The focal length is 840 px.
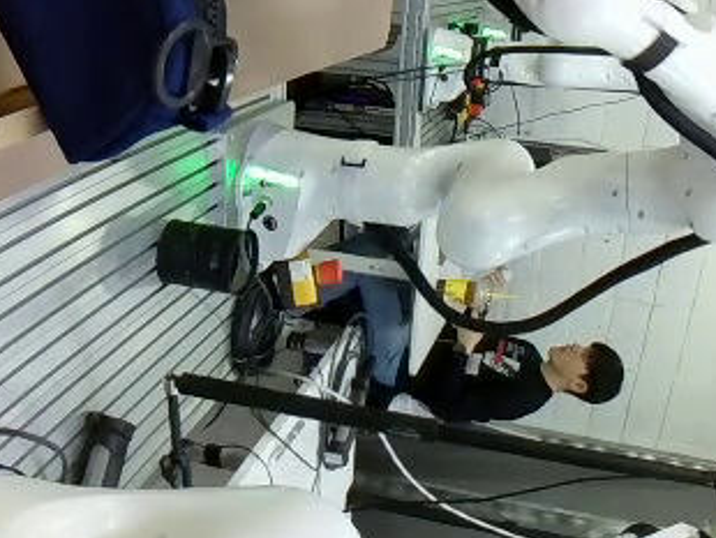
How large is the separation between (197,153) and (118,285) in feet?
0.69

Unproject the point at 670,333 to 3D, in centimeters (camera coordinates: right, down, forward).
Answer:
(141.1, 27.5, 360.3)

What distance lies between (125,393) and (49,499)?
0.56 m

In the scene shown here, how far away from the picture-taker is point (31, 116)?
371mm

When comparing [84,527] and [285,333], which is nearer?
[84,527]

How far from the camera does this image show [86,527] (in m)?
0.39

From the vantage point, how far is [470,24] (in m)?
2.31

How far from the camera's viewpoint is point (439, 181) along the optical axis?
1.09 metres

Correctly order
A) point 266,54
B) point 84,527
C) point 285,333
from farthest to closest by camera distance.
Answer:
1. point 285,333
2. point 266,54
3. point 84,527

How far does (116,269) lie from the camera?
2.912 ft

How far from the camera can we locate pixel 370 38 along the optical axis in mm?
1156

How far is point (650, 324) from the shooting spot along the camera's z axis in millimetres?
3631

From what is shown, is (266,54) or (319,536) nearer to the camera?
(319,536)

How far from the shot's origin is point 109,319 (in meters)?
0.89

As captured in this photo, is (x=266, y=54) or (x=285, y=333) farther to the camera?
(x=285, y=333)

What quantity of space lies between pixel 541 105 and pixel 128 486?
7.796 feet

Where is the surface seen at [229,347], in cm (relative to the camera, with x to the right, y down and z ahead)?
(-18.7, 11.1, 120.4)

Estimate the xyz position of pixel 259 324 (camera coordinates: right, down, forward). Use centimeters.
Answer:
(-14.6, 8.0, 123.7)

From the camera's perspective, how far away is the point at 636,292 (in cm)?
360.1

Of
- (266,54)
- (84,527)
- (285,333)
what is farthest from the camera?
(285,333)

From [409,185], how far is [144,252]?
35.7 cm

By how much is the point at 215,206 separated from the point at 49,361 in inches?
14.59

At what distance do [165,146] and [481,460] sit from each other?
318.1cm
